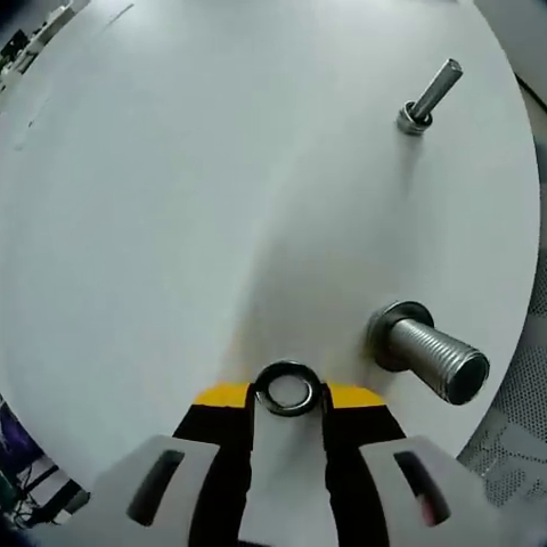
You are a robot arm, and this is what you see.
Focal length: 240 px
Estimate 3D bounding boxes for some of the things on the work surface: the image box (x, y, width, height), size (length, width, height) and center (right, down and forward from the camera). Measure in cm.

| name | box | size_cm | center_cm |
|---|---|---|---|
| large threaded metal bolt | [368, 302, 122, 103] | [3.4, 2.7, 6.9] | [5.7, 2.9, 8.4] |

